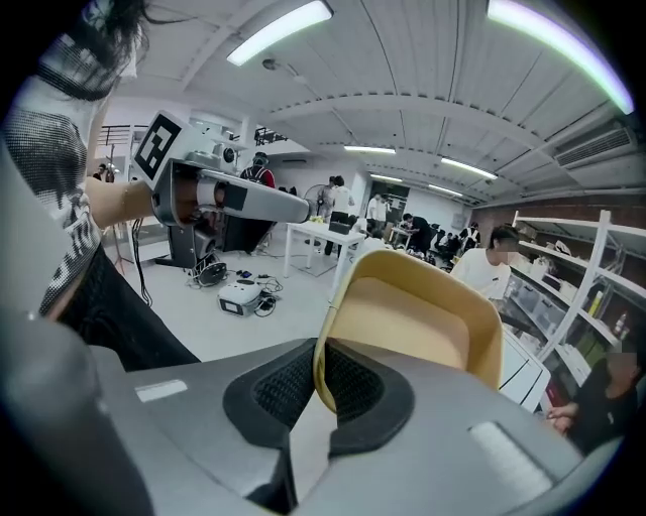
- How big is the depth gap between the surface at (308, 271) and the surface at (198, 342) in m?
- 1.45 metres
- Which of the surface at (416, 242) and the surface at (199, 353) is the camera farther from?
- the surface at (416, 242)
- Say the depth of the surface at (211, 261). I need it in m.
- 1.66 metres
- At what distance from the camera does the surface at (206, 270) appear in m?
- 1.35 metres
- What depth does the camera see the surface at (190, 304) at in m?
- 1.22 metres
